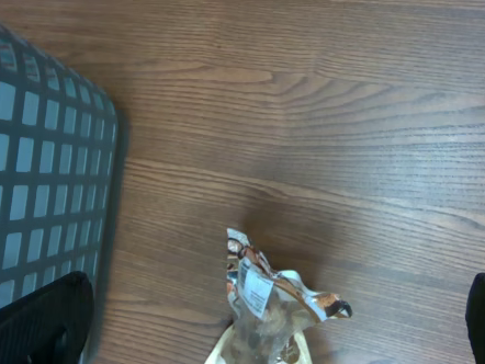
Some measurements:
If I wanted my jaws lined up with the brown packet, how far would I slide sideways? 0.2 cm right
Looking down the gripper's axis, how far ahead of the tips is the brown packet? 15.1 cm
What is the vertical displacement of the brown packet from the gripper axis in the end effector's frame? 17.0 cm down
